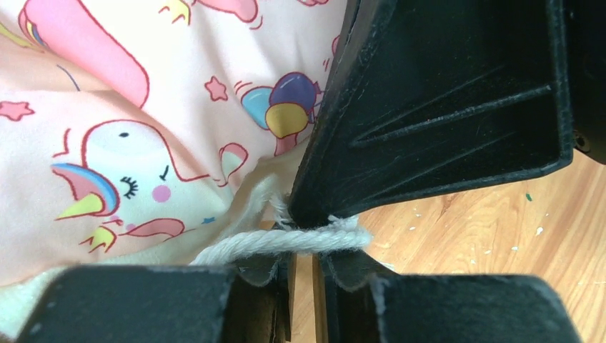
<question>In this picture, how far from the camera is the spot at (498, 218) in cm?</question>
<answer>22.0 centimeters.</answer>
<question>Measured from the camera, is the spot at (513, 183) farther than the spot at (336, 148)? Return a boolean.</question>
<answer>True</answer>
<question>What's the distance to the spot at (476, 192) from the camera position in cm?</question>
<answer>22.6 centimeters.</answer>
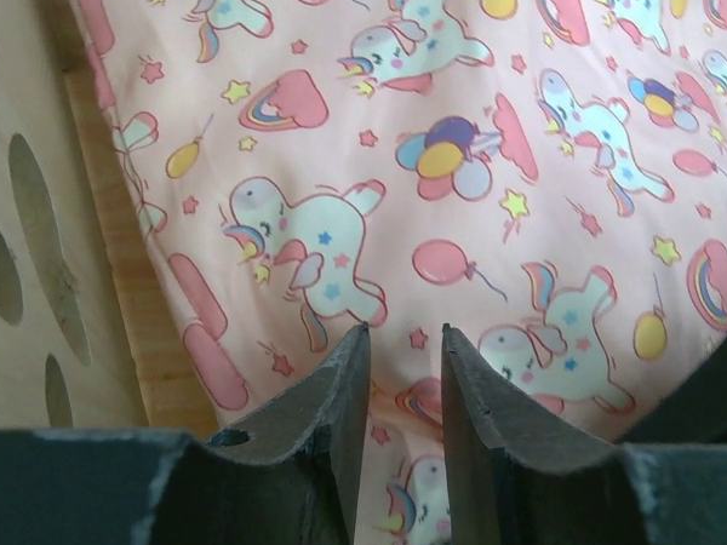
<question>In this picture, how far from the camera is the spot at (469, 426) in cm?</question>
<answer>8.2 centimeters.</answer>
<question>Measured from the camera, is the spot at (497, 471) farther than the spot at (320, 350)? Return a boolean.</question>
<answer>False</answer>
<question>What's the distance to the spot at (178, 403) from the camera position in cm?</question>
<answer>27.4 centimeters.</answer>
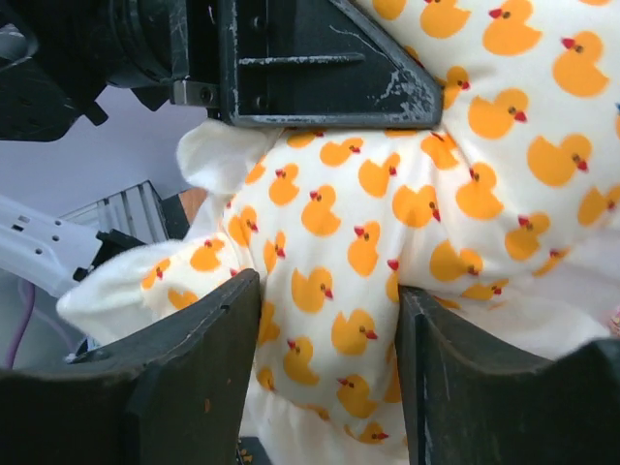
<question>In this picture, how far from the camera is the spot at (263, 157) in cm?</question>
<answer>16.9 centimeters.</answer>
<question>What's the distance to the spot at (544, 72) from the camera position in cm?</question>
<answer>11.1 centimeters.</answer>
